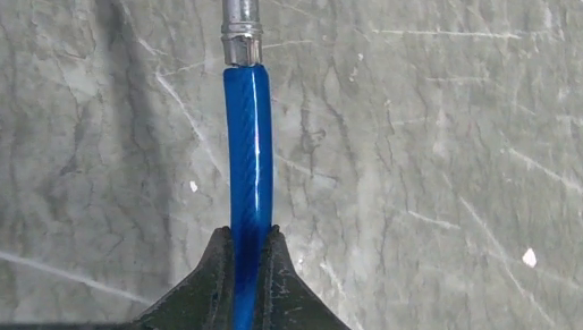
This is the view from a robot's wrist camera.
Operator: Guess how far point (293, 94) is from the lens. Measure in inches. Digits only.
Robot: 8.5
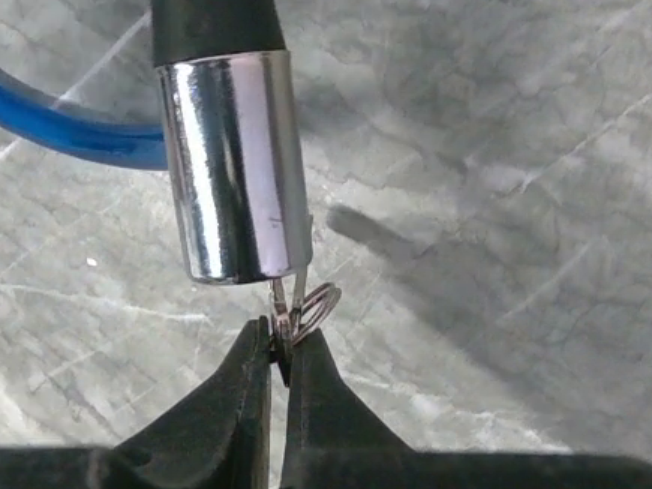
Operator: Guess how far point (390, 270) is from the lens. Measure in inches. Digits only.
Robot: 7.0
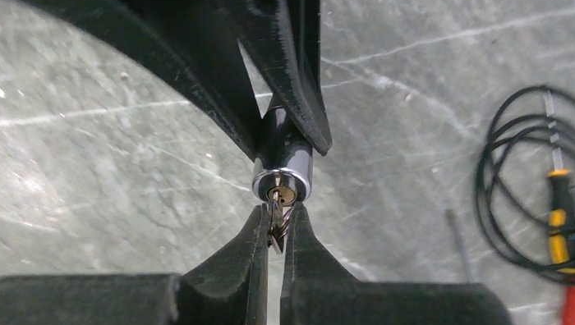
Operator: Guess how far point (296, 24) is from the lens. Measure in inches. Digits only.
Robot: 5.1
